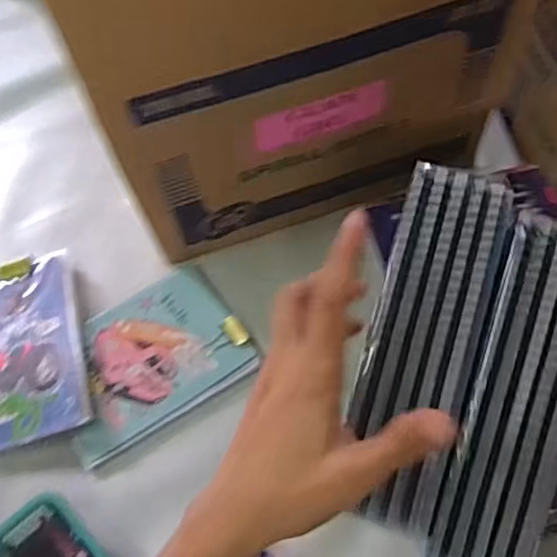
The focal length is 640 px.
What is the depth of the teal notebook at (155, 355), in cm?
70.9
